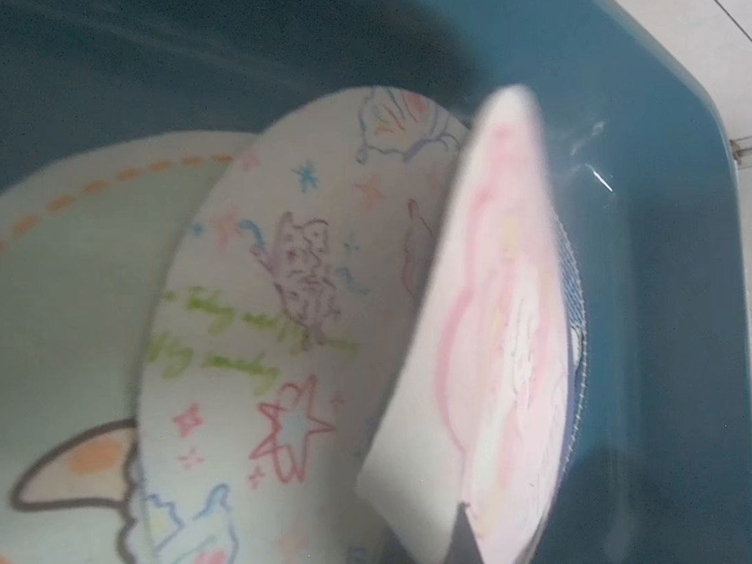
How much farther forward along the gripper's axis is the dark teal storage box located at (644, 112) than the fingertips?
6.4 inches.
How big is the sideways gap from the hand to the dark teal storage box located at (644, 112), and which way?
From here, 4.0 inches right.
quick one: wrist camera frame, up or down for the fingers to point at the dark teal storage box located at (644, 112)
Go up to aim at the dark teal storage box located at (644, 112).
